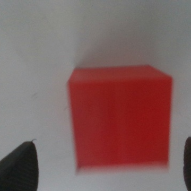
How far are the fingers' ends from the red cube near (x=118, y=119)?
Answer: approximately 25 mm
